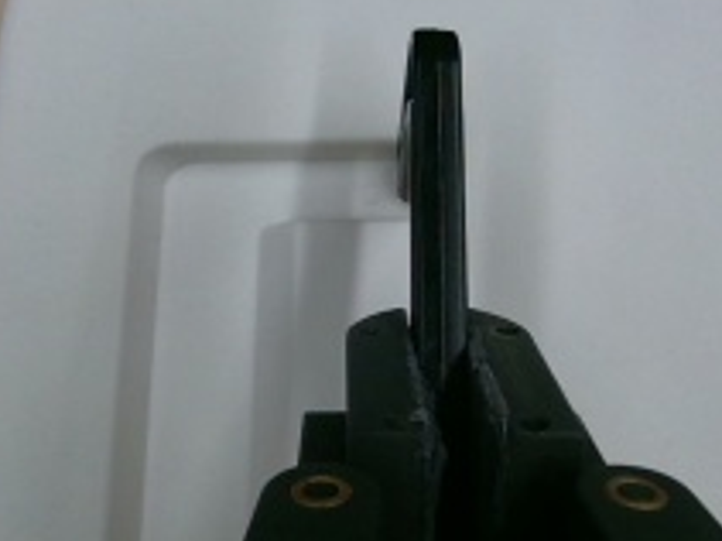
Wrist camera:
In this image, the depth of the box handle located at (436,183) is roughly 11 cm.
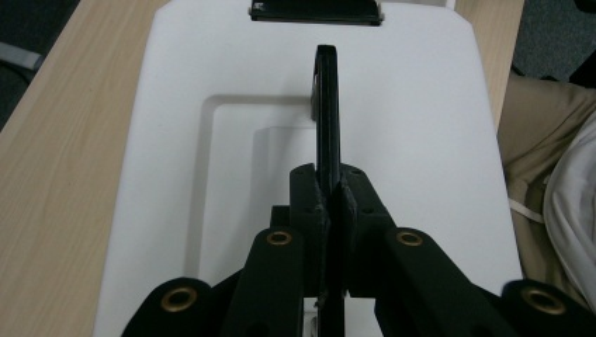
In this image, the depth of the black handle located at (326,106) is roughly 12 cm.
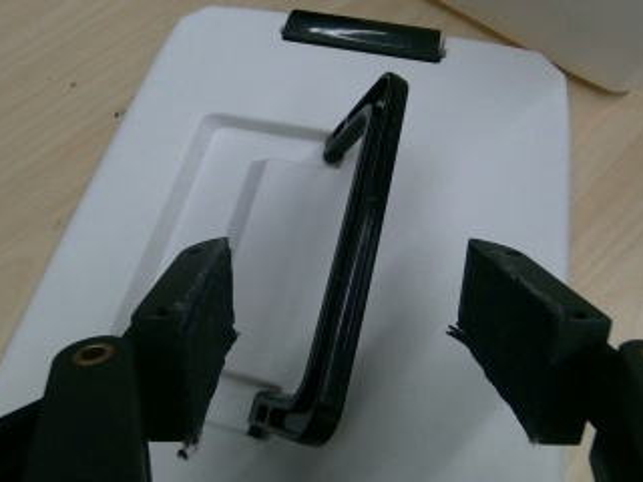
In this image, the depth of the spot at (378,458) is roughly 13 cm.
